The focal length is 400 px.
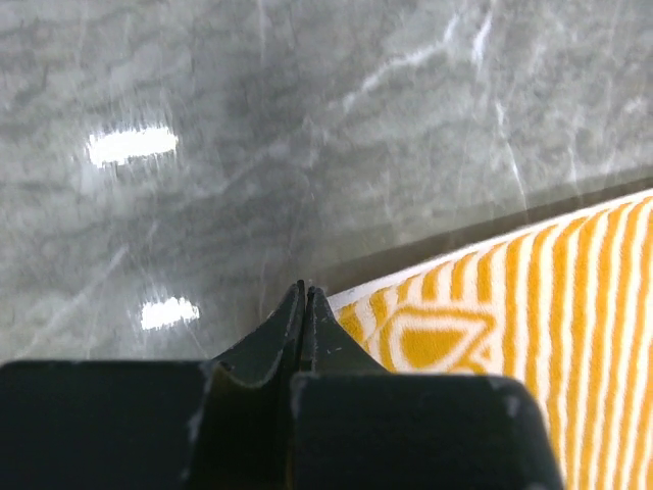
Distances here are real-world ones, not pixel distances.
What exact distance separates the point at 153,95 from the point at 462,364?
0.20m

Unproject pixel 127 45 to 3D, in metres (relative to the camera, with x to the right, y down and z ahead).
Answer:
(-0.070, -0.071, 0.140)

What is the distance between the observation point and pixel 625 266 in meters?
0.23

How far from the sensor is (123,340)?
168 mm

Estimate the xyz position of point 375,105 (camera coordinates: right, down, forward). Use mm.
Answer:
(22, -60, 169)

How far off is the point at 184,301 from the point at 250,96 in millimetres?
89

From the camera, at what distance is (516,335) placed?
222 millimetres

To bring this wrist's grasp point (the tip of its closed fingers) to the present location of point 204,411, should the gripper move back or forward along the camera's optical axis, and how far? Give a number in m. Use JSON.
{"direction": "back", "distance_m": 0.112}

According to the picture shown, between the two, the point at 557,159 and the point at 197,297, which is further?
the point at 557,159

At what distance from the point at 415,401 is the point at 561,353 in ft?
0.82

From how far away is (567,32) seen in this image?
183 mm

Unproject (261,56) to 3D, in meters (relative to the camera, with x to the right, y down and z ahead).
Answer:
(-0.024, -0.073, 0.152)

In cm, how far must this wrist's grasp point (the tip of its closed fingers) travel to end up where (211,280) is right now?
4.8

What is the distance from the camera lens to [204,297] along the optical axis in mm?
173

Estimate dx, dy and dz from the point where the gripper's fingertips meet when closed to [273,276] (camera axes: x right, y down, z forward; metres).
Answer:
(-0.017, -0.005, 0.029)

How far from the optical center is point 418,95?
17.3 centimetres

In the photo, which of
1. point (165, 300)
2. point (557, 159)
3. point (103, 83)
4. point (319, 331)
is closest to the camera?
point (319, 331)

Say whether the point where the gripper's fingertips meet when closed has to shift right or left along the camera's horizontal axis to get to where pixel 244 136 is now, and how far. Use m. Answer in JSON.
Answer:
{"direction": "left", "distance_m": 0.026}

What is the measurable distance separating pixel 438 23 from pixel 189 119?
0.362 feet

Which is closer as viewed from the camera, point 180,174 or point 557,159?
point 180,174

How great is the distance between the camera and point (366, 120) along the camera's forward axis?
0.17 metres

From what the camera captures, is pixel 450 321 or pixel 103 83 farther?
pixel 450 321

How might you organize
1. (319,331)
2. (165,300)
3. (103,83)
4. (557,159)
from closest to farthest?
(319,331) → (103,83) → (165,300) → (557,159)

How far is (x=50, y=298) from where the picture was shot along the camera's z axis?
0.512ft

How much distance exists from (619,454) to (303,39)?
344mm

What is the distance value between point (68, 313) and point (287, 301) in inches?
3.89

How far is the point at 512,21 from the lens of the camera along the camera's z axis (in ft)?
0.57
